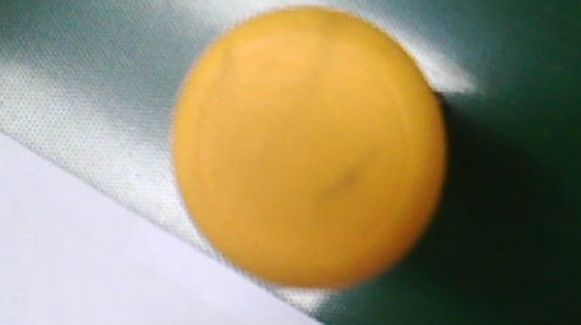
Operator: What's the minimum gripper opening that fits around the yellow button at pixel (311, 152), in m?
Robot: I'd say 0.036 meters.
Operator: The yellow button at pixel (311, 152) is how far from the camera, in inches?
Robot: Somewhere near 3.7 inches.
